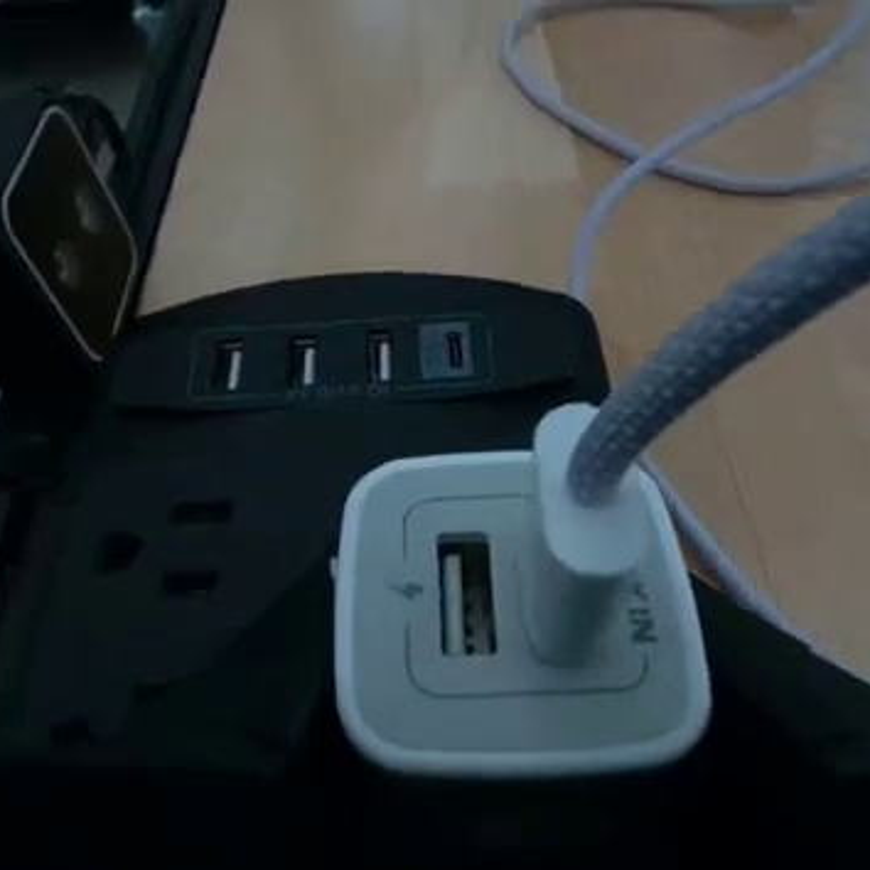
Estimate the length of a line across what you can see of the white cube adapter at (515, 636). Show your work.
Real size ≈ 3.3 cm
Edge pixels: (489, 453), (535, 775)
Size in pixels = sqrt((535 - 489)^2 + (775 - 453)^2) = 325 px
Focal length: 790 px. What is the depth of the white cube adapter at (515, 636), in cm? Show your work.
Depth = focal length * real size / size in pixels = 790 * 3.3 / 325 = 8.0 cm
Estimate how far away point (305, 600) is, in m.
0.084
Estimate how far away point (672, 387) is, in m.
0.061
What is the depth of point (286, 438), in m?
0.149
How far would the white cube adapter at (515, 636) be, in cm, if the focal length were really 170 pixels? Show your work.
Depth = focal length * real size / size in pixels = 170 * 3.3 / 325 = 1.7 cm
